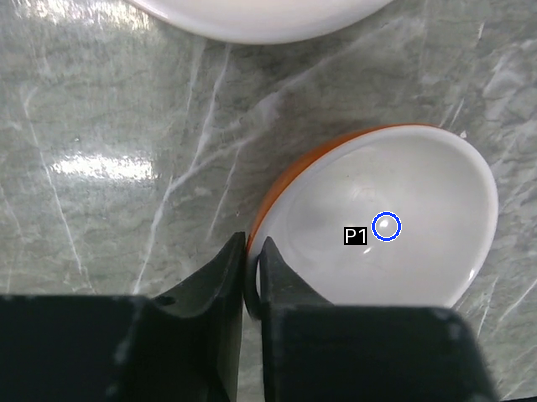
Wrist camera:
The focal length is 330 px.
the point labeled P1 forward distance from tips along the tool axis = 2.6 cm.
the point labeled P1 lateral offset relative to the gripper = 7.2 cm to the right.
